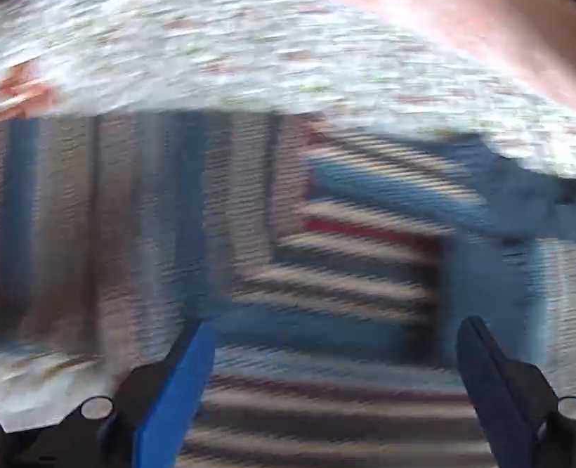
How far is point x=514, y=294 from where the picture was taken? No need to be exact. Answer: About 26 centimeters.
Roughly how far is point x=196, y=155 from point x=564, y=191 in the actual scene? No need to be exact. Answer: Straight line: 30 centimeters.
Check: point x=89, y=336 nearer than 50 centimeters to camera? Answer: yes
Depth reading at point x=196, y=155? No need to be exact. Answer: 26 centimeters.
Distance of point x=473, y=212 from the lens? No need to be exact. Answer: Its depth is about 29 centimeters.
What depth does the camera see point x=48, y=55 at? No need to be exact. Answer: Maybe 28 centimeters.
